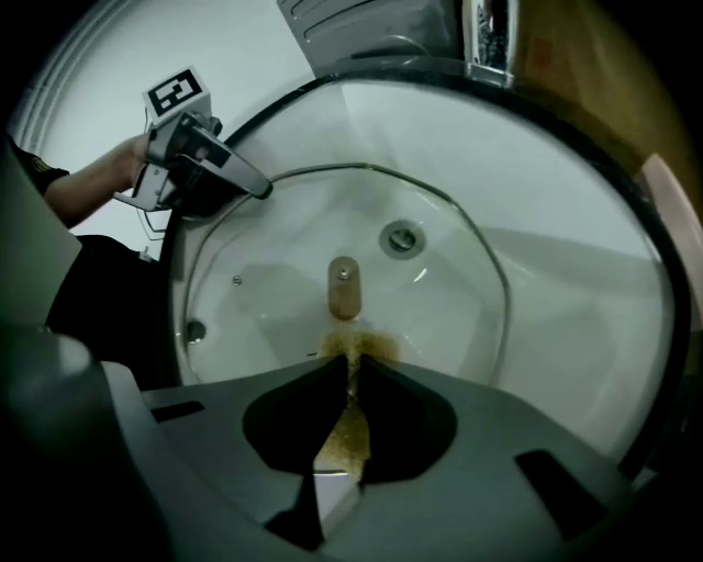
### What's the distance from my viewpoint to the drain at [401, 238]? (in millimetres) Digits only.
210

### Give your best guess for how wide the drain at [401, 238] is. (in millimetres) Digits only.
59

